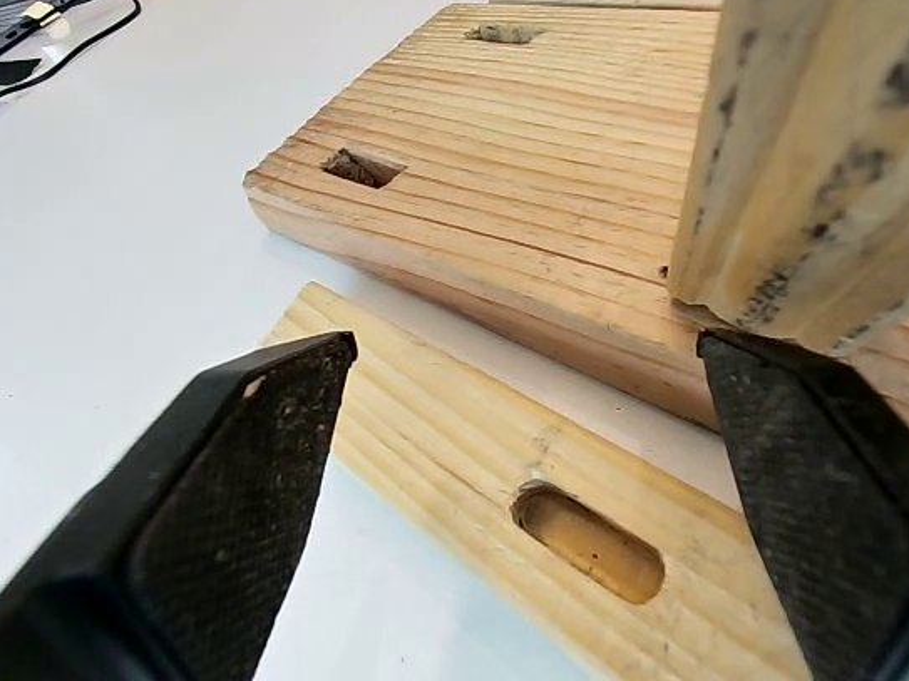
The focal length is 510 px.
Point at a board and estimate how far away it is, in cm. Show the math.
Position in the image: (665, 596)
Edge pixels: (493, 586), (581, 428)
Span in pixels = √((581 − 493)² + (586 − 428)²) = 181 px
Physical span ≈ 3.5 cm
Depth = focal length × physical span ÷ span in pixels = 510 × 3.5 ÷ 181 = 9.9 cm
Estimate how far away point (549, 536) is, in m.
0.109
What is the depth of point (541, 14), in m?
0.226
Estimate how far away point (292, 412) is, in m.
0.076
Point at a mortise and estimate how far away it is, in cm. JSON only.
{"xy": [586, 539], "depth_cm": 10.7}
